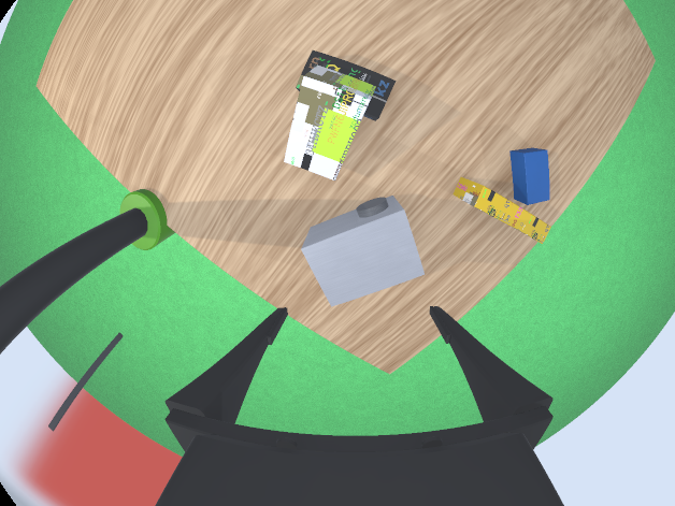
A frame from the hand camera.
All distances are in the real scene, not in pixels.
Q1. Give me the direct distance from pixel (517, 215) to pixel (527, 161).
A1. Approximately 0.072 meters.

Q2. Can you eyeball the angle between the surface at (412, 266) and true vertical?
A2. Approximately 90 deg.

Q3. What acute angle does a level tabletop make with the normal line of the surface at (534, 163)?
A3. Approximately 90 deg.

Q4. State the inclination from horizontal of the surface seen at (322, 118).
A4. Approximately 33 deg.

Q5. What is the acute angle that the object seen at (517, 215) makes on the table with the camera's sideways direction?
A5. Approximately 19 deg.

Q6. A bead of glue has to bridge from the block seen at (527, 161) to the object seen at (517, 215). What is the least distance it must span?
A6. Approximately 0.008 meters.

